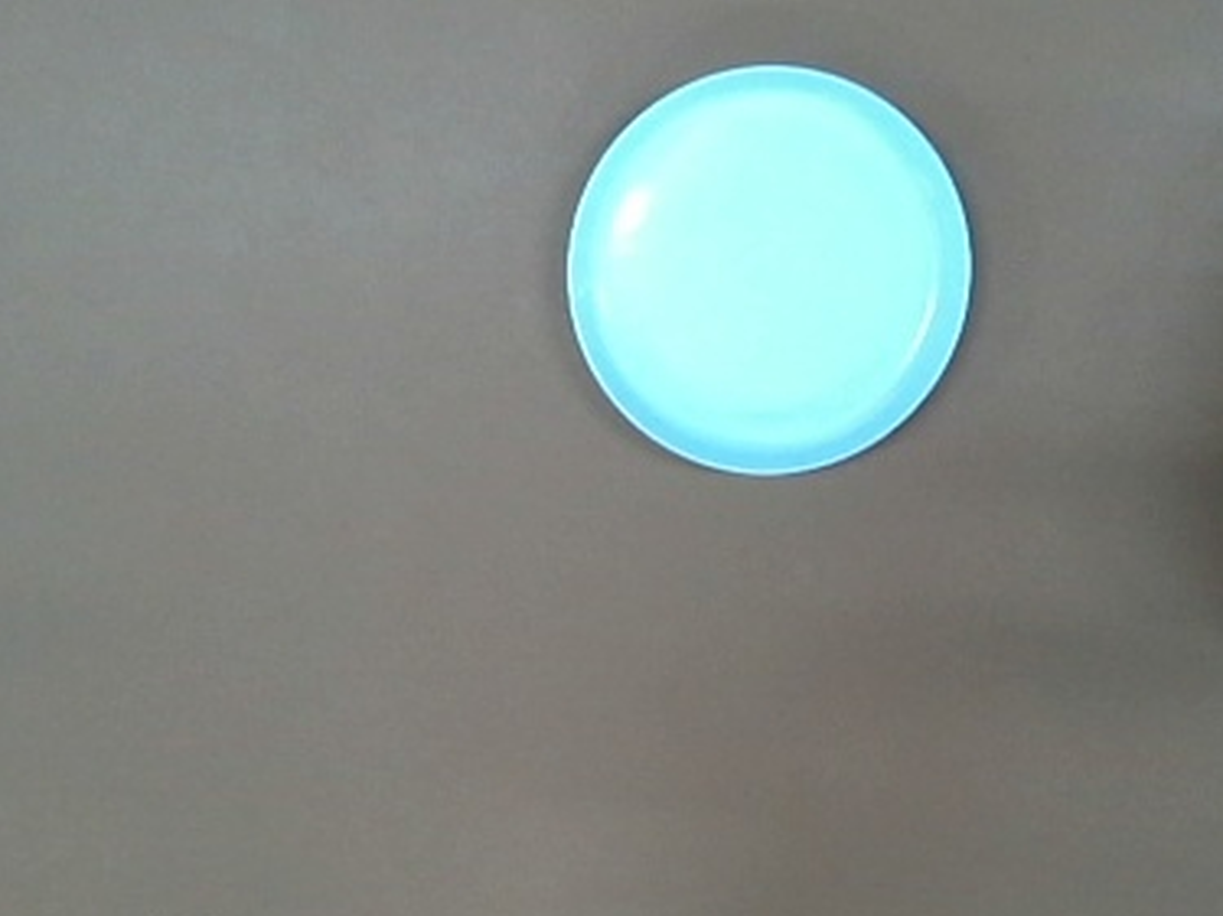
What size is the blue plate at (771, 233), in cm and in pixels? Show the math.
True size ≈ 18.5 cm
Edges: (626, 413), (912, 128)
Apparent size = √((912 − 626)² + (413 − 128)²) = 404 px
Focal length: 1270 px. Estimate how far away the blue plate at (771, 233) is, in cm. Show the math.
Distance = focal length × true size ÷ apparent size = 1270 × 18.5 ÷ 404 = 58.2 cm
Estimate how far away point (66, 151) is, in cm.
60.9
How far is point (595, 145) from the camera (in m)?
0.595
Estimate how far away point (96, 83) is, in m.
0.602
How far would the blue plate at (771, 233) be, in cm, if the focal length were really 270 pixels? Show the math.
Distance = focal length × true size ÷ apparent size = 270 × 18.5 ÷ 404 = 12.4 cm
